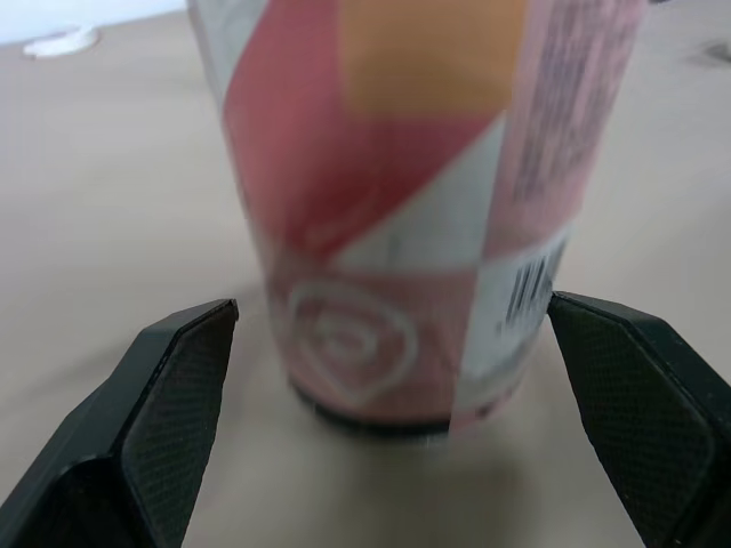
If I'm looking through this camera, how far away is the spot at (183,357)? In inches, please. Number only. 2.8
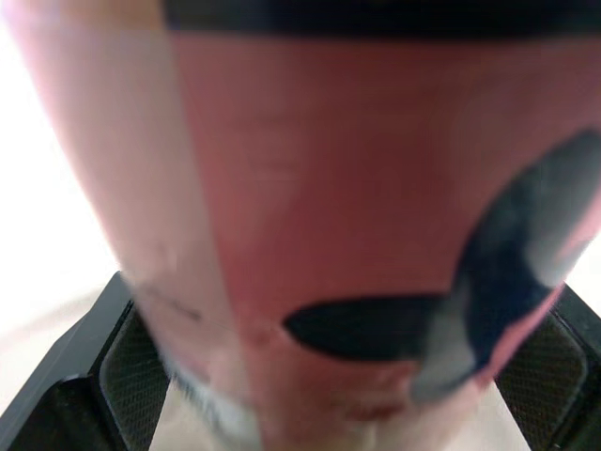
If I'm looking through this camera, how far away is the spot at (93,28)? In inches, please. Number only. 2.0
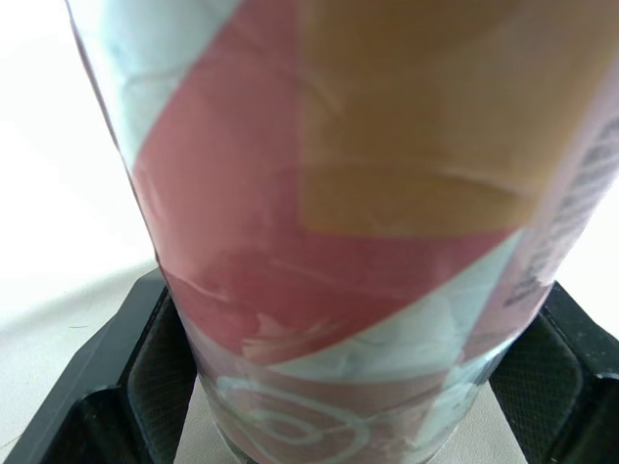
If I'm looking through this camera, how far away is the spot at (394,423)? In inches, please. Number only. 2.4
